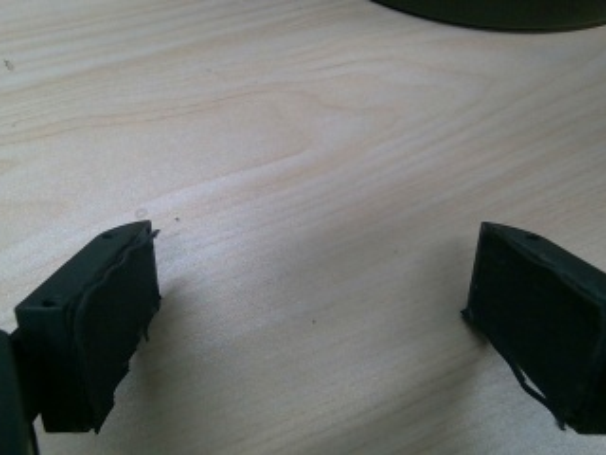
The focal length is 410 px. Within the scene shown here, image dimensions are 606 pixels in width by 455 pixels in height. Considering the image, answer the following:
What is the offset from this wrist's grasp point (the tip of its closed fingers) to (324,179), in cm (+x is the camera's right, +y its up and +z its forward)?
(0.3, 2.2, 0.9)

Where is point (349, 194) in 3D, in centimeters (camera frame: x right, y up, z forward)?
(1.3, 1.0, 12.1)

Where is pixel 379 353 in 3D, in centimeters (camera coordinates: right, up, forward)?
(1.8, -3.0, 10.0)

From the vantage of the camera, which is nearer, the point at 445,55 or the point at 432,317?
the point at 432,317

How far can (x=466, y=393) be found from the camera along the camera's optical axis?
9.7 centimetres

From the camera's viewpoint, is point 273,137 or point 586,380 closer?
point 586,380

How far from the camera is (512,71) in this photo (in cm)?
14.9

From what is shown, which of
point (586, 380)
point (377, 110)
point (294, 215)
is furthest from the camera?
point (377, 110)

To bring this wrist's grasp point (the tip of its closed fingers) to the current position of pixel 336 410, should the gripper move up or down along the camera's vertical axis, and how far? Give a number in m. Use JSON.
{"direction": "down", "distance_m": 0.034}

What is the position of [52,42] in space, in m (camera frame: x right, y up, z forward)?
(-0.092, 0.068, 0.145)

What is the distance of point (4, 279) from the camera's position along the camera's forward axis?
0.337ft

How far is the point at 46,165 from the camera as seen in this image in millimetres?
120

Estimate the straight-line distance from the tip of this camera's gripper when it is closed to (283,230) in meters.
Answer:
0.011

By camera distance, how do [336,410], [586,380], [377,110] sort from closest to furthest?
1. [586,380]
2. [336,410]
3. [377,110]

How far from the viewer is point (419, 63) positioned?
0.149m

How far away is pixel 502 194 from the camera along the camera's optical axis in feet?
0.407

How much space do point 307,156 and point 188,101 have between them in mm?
45

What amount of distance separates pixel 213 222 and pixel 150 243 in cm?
3.1

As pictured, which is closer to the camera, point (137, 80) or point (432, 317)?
point (432, 317)

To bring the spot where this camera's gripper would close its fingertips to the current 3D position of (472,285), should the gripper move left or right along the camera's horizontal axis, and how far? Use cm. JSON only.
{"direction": "right", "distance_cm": 3.4}

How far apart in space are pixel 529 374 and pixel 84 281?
0.079 meters

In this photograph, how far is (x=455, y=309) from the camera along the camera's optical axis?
0.106 meters

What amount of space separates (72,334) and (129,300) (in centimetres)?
1.6

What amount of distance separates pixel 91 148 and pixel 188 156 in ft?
0.100

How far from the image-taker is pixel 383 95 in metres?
0.140

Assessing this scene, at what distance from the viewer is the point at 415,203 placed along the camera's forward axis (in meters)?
0.121

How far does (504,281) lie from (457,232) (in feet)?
0.116
